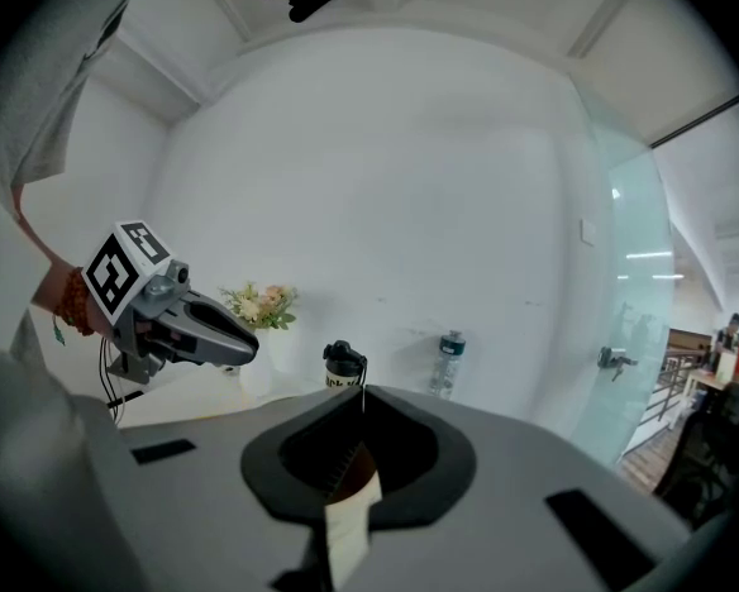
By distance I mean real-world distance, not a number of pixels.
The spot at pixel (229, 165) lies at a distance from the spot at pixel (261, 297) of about 69 centimetres.
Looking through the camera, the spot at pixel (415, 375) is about 56 centimetres away.
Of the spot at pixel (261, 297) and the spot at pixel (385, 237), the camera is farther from the spot at pixel (385, 237).
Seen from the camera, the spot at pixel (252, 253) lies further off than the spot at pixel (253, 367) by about 16 centimetres.
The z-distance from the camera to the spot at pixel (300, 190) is 58 centimetres.
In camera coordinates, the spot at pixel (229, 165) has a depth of 62 centimetres.
